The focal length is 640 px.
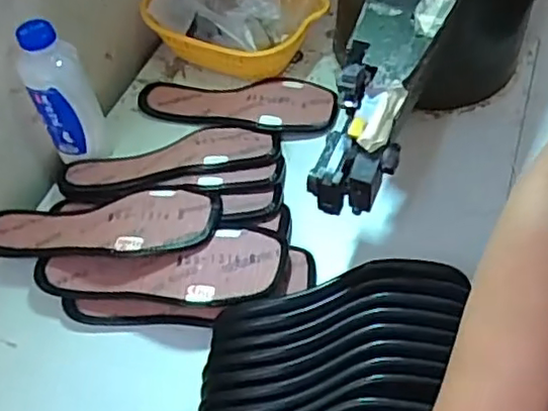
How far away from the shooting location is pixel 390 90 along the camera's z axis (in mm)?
500

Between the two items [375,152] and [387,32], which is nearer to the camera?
[375,152]

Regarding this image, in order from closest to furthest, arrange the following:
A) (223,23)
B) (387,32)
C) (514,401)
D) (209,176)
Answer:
(514,401)
(387,32)
(209,176)
(223,23)

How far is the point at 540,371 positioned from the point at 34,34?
48.6 cm

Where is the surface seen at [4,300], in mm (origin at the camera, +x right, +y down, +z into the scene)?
(-244, 85, 624)

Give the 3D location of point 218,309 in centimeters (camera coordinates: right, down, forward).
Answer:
(-4.6, 8.9, 57.2)

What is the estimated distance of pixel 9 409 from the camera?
1.882 feet

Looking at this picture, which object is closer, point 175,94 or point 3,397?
point 3,397

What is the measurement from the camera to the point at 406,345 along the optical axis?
50.0 centimetres

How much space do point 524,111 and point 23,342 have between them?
1.873 ft

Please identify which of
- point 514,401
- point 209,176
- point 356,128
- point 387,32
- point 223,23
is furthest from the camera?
point 223,23

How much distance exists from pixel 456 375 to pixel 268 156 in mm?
354

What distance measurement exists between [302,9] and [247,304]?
1.347ft

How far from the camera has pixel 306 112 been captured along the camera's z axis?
0.71 metres

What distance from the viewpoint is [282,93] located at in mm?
717

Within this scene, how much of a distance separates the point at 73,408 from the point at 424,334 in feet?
0.98

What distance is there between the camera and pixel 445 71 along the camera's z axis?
30.38 inches

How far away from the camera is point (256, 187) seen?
64.6cm

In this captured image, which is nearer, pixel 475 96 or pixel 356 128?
pixel 356 128

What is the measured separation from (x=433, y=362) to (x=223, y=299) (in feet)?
0.61

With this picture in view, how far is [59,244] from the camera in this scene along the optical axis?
0.60 m

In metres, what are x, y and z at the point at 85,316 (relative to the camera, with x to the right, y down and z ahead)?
(-0.166, 0.097, 0.601)

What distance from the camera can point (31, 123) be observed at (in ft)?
2.13
